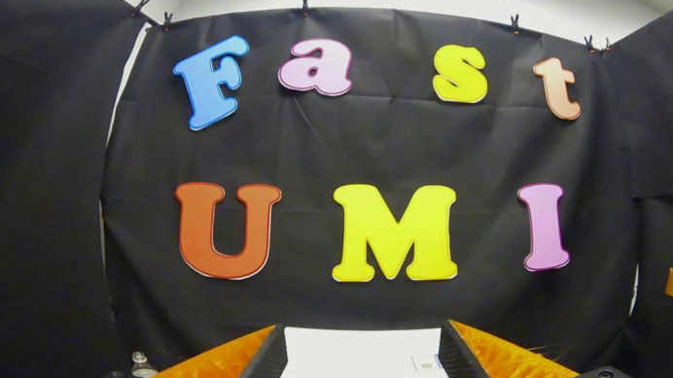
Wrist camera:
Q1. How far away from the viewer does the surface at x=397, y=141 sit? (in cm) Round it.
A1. 84 centimeters.

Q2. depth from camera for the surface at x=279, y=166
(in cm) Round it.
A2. 83 centimeters.

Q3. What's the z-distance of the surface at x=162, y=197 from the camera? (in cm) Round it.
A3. 76 centimeters.

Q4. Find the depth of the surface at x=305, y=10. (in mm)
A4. 922 millimeters.

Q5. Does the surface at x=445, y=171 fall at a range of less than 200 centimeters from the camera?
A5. Yes.

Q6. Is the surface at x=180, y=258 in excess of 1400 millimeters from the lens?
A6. No.

